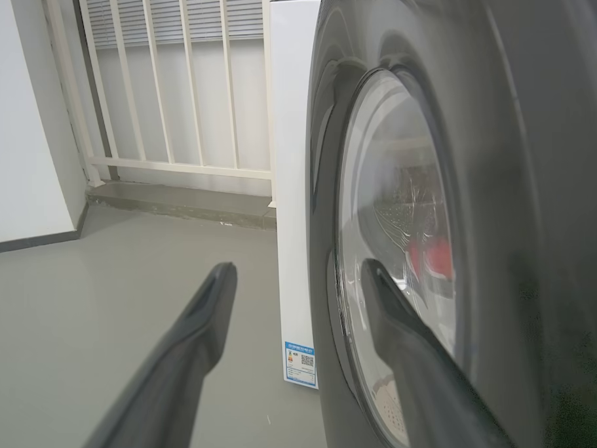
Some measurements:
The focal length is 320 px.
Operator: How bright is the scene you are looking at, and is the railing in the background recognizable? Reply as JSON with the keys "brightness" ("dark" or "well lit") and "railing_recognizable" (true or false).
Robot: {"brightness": "well lit", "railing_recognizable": true}
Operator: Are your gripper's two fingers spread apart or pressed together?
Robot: Spread apart
Operator: Please tell me the depth of the blue label located at [300, 364] as seen from the camera. In m, please.
Robot: 0.67 m.
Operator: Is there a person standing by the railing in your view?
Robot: No, nobody is standing by the railing.
